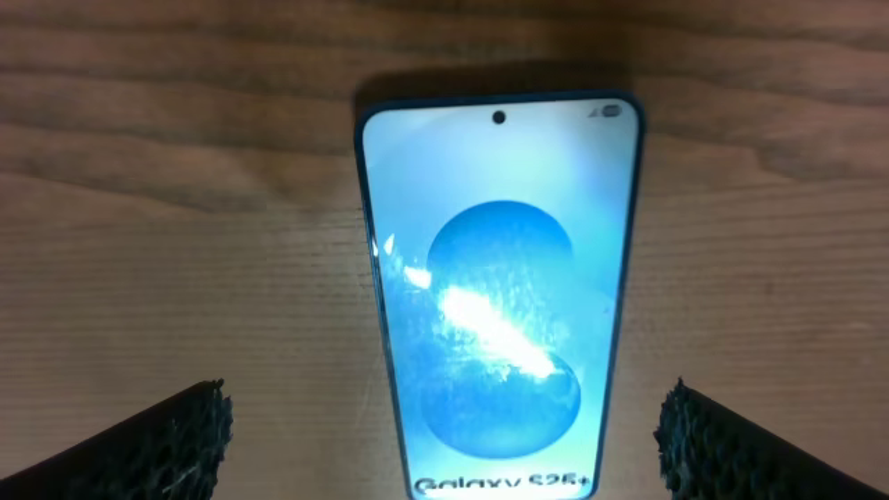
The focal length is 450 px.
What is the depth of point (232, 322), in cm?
15.3
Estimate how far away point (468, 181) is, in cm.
12.4
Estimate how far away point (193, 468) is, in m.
0.085
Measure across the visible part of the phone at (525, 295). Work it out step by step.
Real size ≈ 7.5 cm
Edge pixels: (377, 295), (621, 295)
Apparent size = 621 - 377 = 244 px
